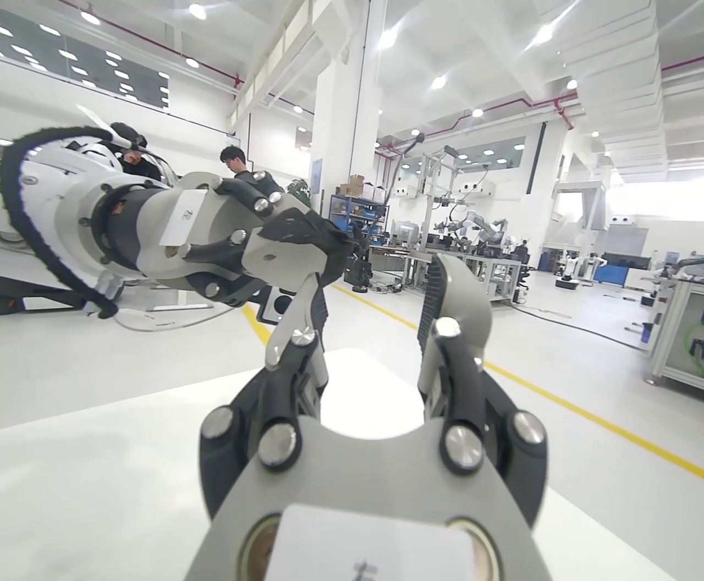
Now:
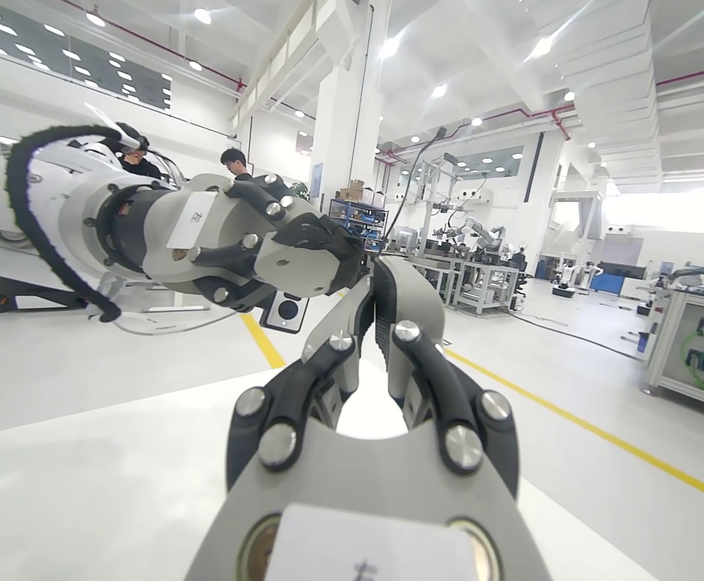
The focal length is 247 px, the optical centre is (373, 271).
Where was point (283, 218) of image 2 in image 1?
[271, 214]
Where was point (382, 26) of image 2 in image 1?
[379, 17]
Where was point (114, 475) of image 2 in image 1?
[119, 468]
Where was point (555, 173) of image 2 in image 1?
[558, 163]
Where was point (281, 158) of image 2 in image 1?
[281, 155]
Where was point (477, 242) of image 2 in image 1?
[478, 235]
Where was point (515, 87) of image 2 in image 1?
[516, 76]
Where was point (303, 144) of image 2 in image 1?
[303, 140]
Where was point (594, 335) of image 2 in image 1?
[598, 327]
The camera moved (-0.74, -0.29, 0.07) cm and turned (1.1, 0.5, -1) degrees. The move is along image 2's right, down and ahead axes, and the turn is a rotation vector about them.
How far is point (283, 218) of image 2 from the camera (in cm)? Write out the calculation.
Same point in image 1: (271, 214)
Lens distortion: small
Without the rotation = (271, 214) rotated by (-1.1, -0.5, 1) degrees = (270, 217)
Disparity in x = 270 − 283 = -13 px
Pixels from centre = 270 − 373 = -103 px
Depth = (focal length × move right − pixels from centre × move ahead) ÷ disparity = (247 × (-0.74) − (-103) × 0.07) ÷ (-13) = (-182.78 − (-7.21)) ÷ (-13) = -175.57 ÷ (-13) = 13.5 cm
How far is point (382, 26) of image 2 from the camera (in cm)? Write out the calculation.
Same point in image 1: (379, 17)
Lens distortion: small
Without the rotation = (379, 17) rotated by (-1.1, -0.5, 1) degrees = (381, 27)
Disparity in x = 381 − 382 = -1 px, too small to triangulate
Depth by eye ≈ 437.1 cm
